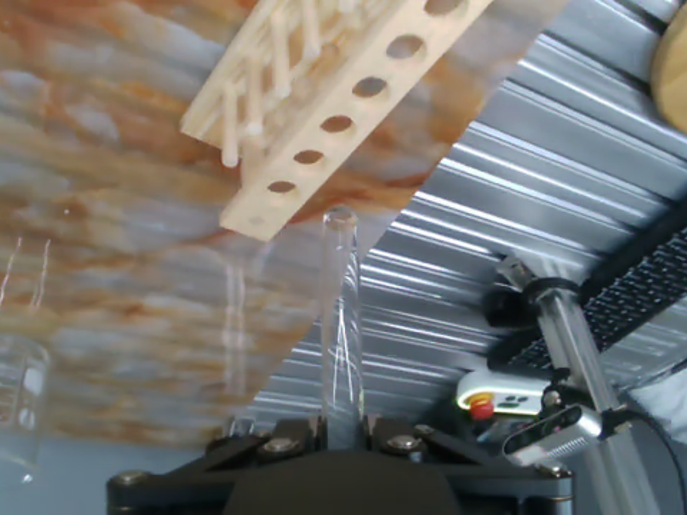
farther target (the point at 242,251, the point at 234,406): point at 234,406
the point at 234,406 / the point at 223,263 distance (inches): 11
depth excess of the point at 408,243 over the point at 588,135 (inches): 3
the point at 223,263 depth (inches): 23
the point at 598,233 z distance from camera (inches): 24
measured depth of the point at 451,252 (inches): 24
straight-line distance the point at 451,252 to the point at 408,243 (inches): 2
